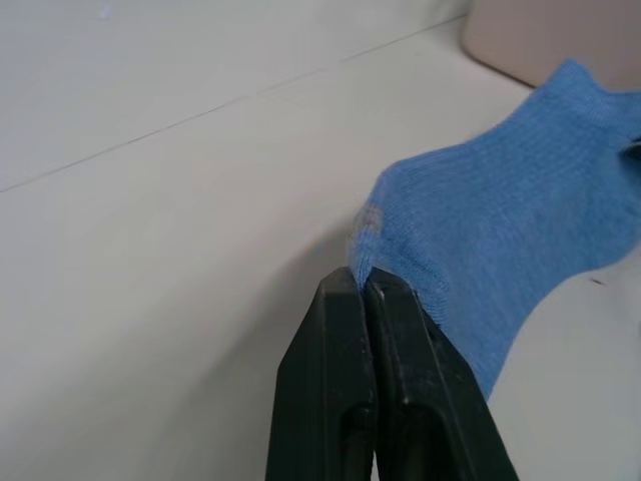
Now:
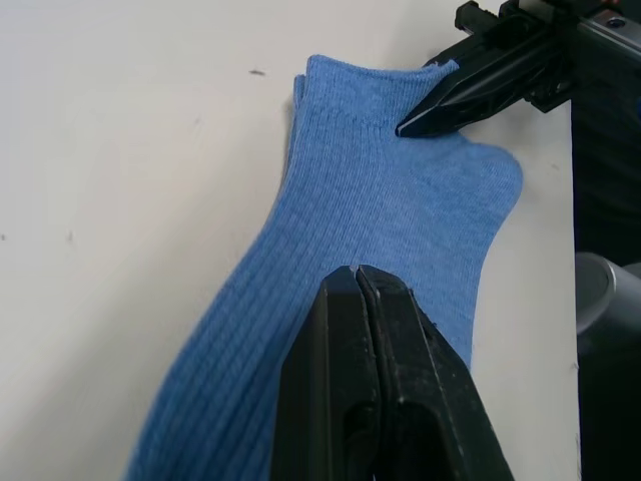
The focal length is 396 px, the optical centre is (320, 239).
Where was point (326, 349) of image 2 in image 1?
on the gripper
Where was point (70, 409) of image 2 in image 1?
out of view
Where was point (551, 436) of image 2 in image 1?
out of view
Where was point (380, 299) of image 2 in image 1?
on the gripper
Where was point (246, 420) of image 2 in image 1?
out of view
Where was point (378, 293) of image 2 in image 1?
on the gripper
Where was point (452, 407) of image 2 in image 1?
on the gripper
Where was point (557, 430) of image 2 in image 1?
out of view
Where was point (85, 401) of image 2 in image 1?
out of view
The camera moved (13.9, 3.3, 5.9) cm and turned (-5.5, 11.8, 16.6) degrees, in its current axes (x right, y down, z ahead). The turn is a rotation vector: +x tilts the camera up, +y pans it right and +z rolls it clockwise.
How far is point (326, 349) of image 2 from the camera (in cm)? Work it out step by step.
In image 1: it moves with the camera, so can't triangulate
Depth by eye ≈ 6.3 cm
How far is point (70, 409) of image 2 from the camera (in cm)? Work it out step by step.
In image 1: out of view, so can't triangulate
Depth by eye ≈ 9.5 cm
